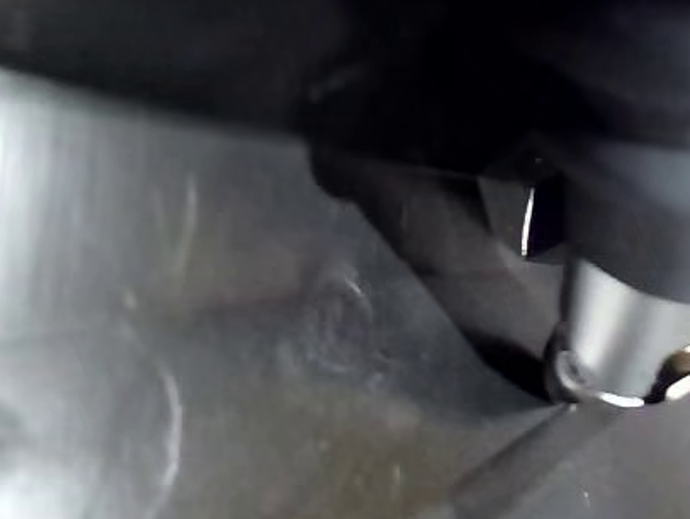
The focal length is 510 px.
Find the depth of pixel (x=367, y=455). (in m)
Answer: roughly 0.094 m
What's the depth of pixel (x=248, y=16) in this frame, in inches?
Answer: roughly 3.4 in
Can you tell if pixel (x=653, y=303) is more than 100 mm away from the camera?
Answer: no
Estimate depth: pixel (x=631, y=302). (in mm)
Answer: roughly 76 mm
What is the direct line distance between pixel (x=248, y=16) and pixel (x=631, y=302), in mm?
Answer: roughly 76 mm
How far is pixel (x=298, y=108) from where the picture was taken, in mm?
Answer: roughly 97 mm
